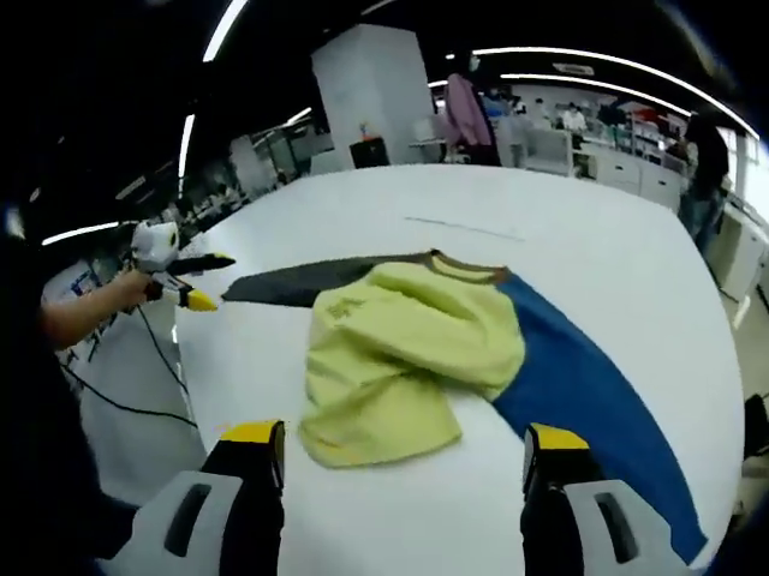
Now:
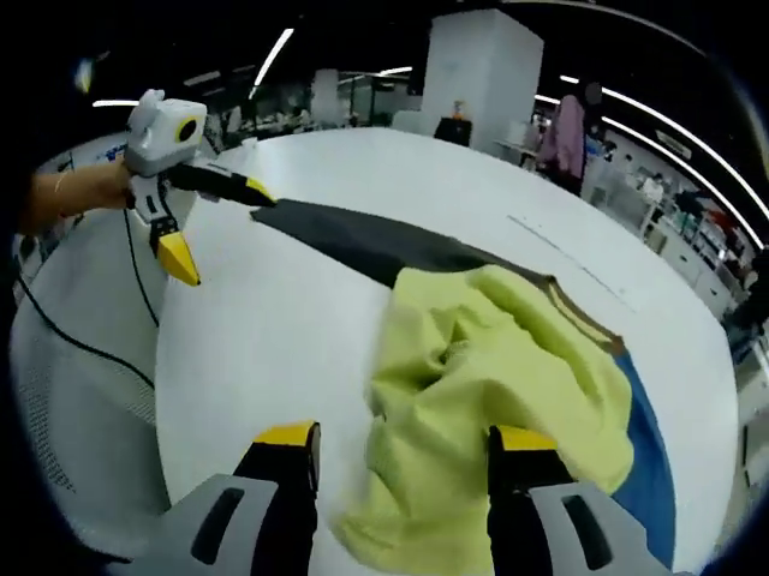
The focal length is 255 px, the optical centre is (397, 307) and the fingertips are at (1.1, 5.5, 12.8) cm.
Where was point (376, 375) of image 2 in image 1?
[307, 368]
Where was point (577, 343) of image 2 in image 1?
[454, 290]
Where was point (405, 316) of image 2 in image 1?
[317, 322]
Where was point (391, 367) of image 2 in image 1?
[314, 359]
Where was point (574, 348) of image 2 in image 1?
[451, 295]
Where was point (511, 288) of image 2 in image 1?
[393, 274]
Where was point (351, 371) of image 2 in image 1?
[299, 372]
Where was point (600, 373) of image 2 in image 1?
[478, 302]
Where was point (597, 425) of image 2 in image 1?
[481, 339]
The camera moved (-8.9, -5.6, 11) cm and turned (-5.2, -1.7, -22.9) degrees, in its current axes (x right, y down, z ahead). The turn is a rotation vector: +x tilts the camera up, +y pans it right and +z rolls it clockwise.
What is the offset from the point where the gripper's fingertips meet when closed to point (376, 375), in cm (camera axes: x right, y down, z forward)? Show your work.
Match in image 1: (307, 368)
Lens distortion: small
With the camera's turn undone = (307, 368) rotated by (5.2, 1.7, 22.9) degrees = (304, 307)
Parallax in x = 304 - 376 = -72 px
Pixels from centre = 304 - 397 = -93 px
Depth = (focal length * move right - pixels from centre * move ahead) / parallax = (255 * (-8.9) - (-93) * 11) / (-72) = (-2269.5 - (-1023)) / (-72) = -1246.5 / (-72) = 17.3 cm
Right of the camera = (x - centre x) * depth / focal length = (376 - 397) * 17.3 / 255 = -1.4 cm
Down from the camera = (y - centre y) * depth / focal length = (375 - 307) * 17.3 / 255 = 4.6 cm
Offset = (right, down, depth) - fingertips = (-1.4, 4.6, 17.3) - (1.1, 5.5, 12.8) = (-2.5, -0.9, 4.5) cm
Between the fingers? no
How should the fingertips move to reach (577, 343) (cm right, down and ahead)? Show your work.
Match in image 1: (454, 290)
Lens distortion: too large to triangulate
Estimated depth ≈ 19.4 cm
Right of the camera ≈ 16.8 cm
Down from the camera ≈ 3.4 cm
Offset = (right, down, depth) - fingertips = (16.8, 3.4, 19.4) - (1.1, 5.5, 12.8) = (15.7, -2.1, 6.6) cm
Between the fingers? no
